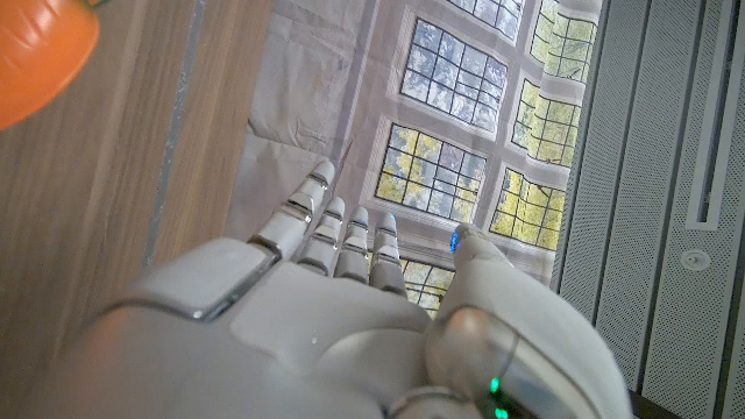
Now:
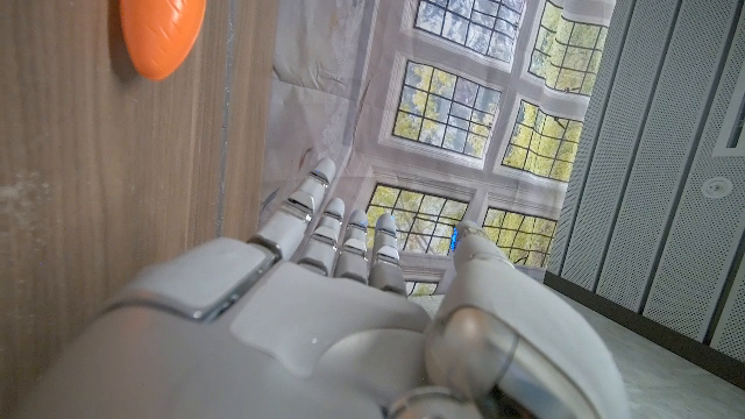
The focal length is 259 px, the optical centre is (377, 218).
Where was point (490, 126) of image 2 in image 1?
[476, 191]
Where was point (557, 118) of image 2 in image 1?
[540, 186]
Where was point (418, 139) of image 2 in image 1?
[402, 201]
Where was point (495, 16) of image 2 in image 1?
[478, 89]
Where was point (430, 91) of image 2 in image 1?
[415, 154]
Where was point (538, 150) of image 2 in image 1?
[524, 218]
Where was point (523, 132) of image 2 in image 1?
[509, 199]
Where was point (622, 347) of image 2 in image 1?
out of view
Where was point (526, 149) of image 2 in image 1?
[513, 216]
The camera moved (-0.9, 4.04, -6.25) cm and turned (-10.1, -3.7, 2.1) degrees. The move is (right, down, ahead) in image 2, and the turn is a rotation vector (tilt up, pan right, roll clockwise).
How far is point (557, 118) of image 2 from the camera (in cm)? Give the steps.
Same point in image 1: (540, 186)
Lens distortion: small
Corrected for the turn = (540, 186) rotated by (10.1, 3.7, -2.1) degrees = (570, 129)
Shift in x = 570 - 557 = 13 px
Pixels from centre = 570 - 377 = 193 px
Depth = (focal length * move right - pixels from centre * move ahead) / shift = (259 * (-0.9) - 193 * (-6.25)) / 13 = (-233.1 - (-1206.25)) / 13 = 973.15 / 13 = 74.9 cm
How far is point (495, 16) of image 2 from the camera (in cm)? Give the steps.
Same point in image 1: (478, 89)
Lens distortion: small, but non-square pixels can throw off triangulation
Depth ~ 62.5 cm
